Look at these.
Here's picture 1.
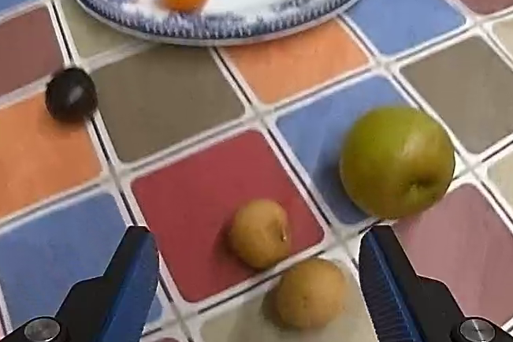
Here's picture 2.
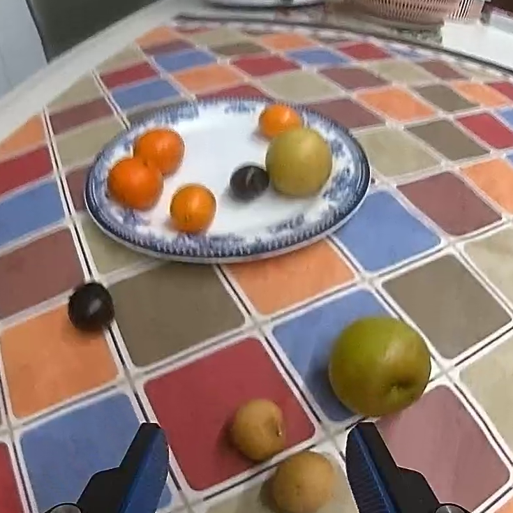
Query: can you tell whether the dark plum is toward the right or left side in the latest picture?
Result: left
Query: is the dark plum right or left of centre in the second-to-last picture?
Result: left
